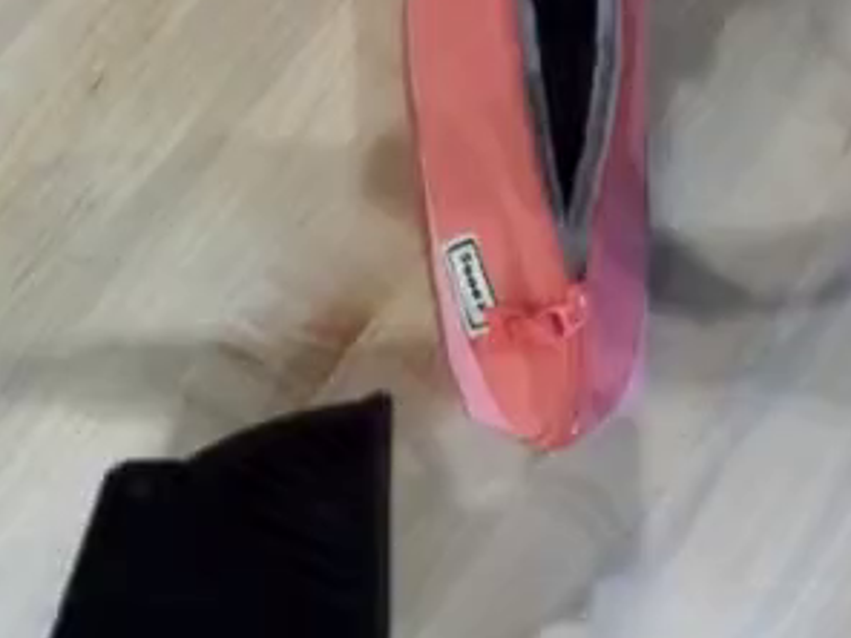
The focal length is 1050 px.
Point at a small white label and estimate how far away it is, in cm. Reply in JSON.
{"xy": [475, 297], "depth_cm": 38.7}
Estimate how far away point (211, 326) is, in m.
0.419
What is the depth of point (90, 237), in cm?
41.7
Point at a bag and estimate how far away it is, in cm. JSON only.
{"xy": [501, 239], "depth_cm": 36.3}
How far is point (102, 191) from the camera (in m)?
0.419
